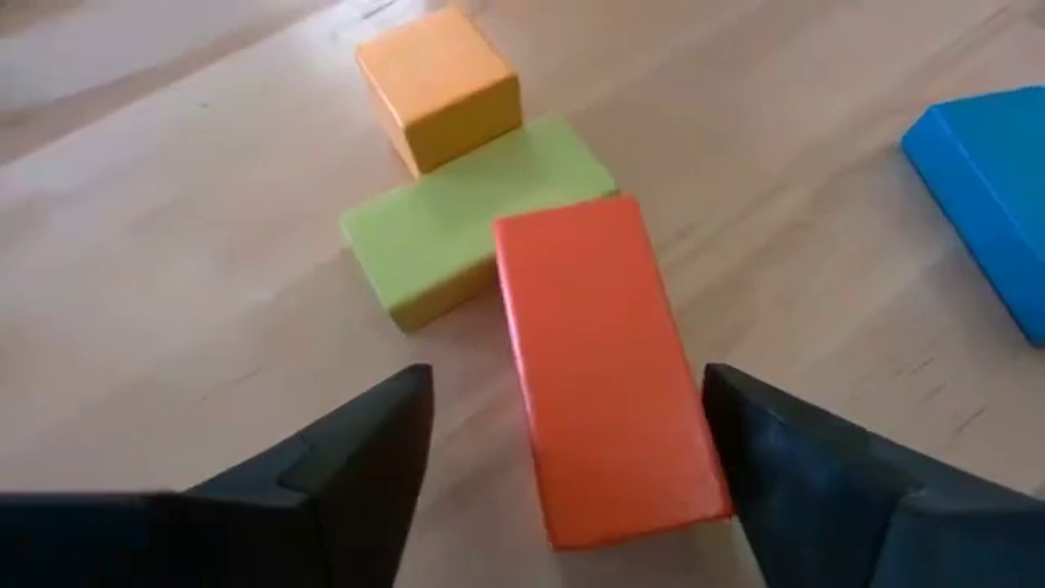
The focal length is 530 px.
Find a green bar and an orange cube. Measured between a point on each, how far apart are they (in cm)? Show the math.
Green bar: pixel (449, 221), depth ≈ 12.7 cm
Orange cube: pixel (438, 82), depth ≈ 12.4 cm
Offset across the image ≈ 3.2 cm
Depth offset = 12.7 − 12.4 = 0.3 cm
Distance = √(offset across the image² + depth offset²) = √(3.2² + 0.3²) = 3.2 cm
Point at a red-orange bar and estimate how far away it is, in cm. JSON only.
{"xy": [608, 363], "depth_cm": 9.5}
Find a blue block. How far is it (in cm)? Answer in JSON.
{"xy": [988, 155], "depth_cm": 12.5}
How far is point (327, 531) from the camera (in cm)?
6.1
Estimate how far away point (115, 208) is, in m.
0.152
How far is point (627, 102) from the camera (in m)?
0.159
